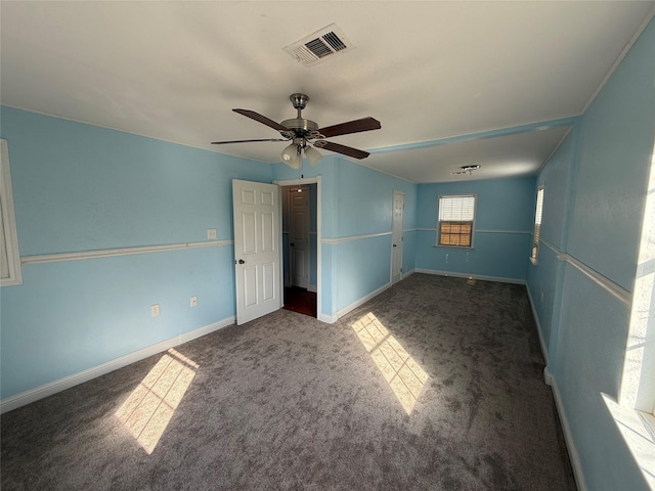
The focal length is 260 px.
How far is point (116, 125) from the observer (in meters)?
2.36

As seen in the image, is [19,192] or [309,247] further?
[309,247]

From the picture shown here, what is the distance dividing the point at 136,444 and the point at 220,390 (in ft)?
2.06

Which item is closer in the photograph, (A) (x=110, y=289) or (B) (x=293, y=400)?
(B) (x=293, y=400)

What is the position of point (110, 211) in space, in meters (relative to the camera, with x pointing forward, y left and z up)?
(2.46, 2.08, 0.33)

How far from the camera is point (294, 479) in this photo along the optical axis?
4.88 ft

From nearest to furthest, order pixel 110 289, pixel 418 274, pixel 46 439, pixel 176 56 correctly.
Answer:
pixel 176 56, pixel 46 439, pixel 110 289, pixel 418 274

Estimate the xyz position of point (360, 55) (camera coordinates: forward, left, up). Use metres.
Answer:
(1.36, -0.18, 1.01)

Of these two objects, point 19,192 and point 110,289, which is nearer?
point 19,192

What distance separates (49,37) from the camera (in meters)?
1.24

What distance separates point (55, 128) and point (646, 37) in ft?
12.4

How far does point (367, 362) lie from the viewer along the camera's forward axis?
267 cm

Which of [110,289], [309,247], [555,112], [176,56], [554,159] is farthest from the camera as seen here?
[309,247]

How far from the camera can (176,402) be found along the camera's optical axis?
2094 millimetres

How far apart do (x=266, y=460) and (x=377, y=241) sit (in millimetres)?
3649

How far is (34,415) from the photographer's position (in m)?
1.96

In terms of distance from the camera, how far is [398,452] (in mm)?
1651

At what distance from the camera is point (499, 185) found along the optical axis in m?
5.64

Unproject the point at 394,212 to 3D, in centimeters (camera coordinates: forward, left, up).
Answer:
(529, -138, 68)

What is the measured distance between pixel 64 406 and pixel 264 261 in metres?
2.36

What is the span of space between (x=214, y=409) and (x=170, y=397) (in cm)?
45

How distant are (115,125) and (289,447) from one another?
3.04 meters

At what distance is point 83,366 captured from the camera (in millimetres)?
2363
